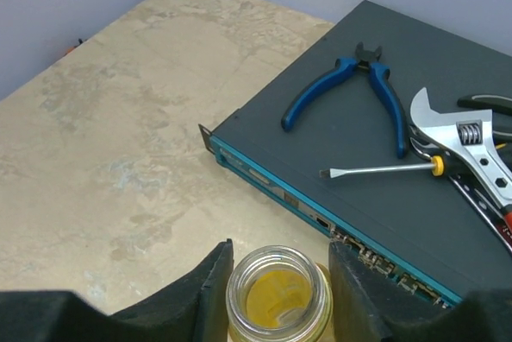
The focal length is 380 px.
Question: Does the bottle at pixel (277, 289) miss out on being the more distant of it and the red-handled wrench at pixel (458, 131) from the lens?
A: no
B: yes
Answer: B

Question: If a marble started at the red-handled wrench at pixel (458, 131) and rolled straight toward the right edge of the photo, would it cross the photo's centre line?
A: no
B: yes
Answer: A

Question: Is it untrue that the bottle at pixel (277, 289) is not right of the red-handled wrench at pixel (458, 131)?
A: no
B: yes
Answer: A

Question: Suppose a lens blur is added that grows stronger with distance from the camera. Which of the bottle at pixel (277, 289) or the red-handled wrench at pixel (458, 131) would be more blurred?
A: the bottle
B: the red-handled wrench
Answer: B

